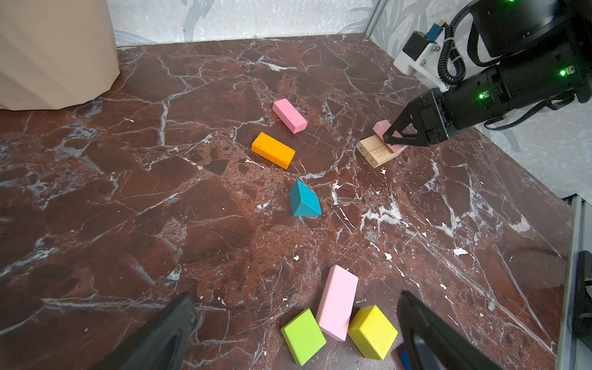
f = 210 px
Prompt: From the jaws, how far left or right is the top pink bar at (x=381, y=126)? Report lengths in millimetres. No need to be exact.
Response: right by 157

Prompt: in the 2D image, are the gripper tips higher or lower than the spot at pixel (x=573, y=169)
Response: lower

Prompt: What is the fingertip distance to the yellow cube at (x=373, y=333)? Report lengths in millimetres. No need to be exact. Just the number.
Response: 147

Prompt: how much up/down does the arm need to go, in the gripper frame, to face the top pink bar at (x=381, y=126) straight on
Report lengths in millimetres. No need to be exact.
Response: up by 9

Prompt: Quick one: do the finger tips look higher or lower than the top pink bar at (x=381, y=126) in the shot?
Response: lower

